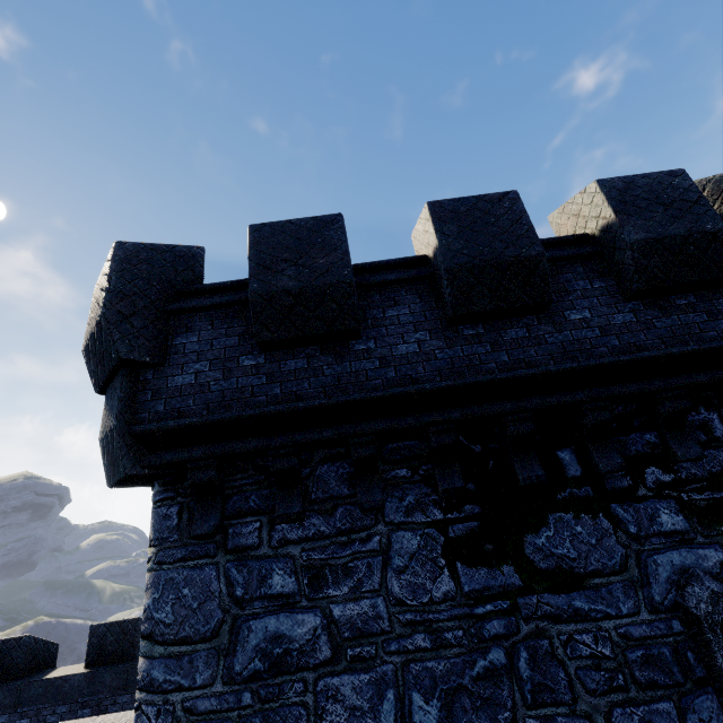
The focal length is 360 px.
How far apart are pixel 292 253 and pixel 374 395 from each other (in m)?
2.21

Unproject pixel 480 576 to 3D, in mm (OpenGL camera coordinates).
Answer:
(1374, -2481, -4168)

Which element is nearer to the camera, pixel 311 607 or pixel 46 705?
pixel 311 607

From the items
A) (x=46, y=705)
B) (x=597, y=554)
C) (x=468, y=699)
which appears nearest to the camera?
(x=468, y=699)

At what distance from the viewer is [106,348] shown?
4688 mm

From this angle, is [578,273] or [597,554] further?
[578,273]

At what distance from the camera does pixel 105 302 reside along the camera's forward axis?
463 centimetres

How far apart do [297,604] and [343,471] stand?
1542 mm

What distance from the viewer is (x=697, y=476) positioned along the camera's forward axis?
4531 mm

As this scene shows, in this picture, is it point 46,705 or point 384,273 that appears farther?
point 46,705

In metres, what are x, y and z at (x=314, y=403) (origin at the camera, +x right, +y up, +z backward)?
(-0.58, -0.53, -4.49)

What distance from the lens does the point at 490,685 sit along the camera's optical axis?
12.4 ft

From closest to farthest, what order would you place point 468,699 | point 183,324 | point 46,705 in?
point 468,699
point 183,324
point 46,705

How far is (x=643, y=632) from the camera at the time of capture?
3916 mm

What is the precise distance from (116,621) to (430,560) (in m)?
10.6

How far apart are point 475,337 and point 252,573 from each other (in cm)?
403

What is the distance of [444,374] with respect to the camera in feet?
15.3

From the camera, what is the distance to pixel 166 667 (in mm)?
3922

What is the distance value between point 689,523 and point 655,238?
11.8 feet

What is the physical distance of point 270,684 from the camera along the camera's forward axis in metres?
3.84

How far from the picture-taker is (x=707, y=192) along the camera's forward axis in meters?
6.09

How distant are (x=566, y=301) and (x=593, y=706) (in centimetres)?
459

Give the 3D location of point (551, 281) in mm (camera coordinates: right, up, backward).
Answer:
(2727, 1141, -5180)
